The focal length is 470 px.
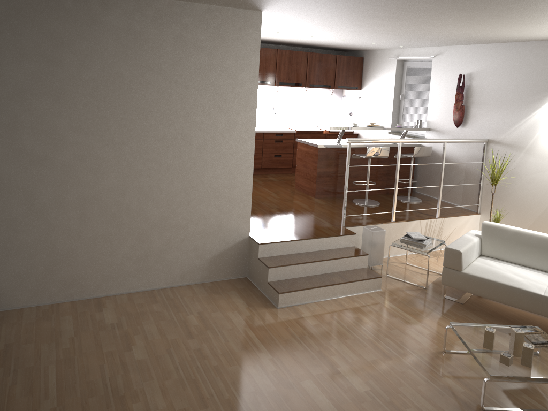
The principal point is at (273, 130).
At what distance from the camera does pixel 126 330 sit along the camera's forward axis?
3.84 m

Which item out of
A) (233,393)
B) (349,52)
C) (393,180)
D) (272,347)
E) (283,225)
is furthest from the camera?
(349,52)

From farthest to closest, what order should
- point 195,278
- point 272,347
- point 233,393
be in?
point 195,278, point 272,347, point 233,393

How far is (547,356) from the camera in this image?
337 cm

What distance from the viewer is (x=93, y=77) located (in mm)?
4145

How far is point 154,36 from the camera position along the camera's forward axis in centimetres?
433

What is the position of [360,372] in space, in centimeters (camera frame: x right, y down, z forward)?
(64, 179, 347)

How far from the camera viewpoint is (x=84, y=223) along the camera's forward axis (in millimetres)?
4255

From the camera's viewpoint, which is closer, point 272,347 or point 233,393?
point 233,393

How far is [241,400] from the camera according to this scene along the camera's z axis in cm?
309

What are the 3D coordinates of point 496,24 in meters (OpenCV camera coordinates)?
(2.23, -1.06, 4.70)

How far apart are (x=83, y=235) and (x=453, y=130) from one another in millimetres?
5275

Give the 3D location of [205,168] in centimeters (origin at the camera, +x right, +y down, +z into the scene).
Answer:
(-69, 38, 470)

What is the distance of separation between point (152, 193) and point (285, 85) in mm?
4282

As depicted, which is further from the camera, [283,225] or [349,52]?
[349,52]

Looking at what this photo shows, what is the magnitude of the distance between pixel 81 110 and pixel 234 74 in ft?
4.85

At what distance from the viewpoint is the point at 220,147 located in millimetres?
4743

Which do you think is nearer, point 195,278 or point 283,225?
point 195,278

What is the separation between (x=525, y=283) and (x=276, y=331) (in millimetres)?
2336

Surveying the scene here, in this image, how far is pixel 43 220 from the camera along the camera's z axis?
4.10 metres

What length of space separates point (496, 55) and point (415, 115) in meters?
1.87

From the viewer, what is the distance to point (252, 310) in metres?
4.31

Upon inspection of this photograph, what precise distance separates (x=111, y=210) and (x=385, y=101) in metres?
5.50
